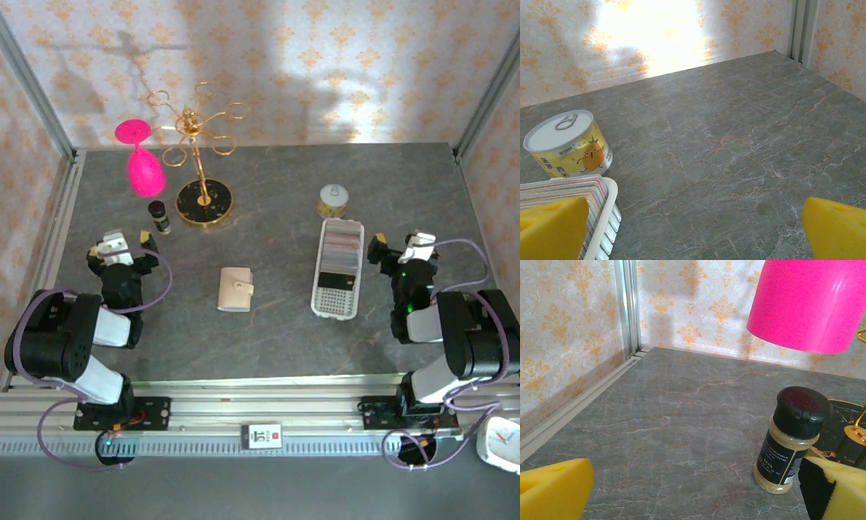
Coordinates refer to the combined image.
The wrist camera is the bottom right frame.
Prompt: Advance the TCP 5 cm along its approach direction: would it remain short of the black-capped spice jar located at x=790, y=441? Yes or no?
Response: Yes

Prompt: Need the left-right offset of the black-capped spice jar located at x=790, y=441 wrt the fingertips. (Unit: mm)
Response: 79 mm to the right

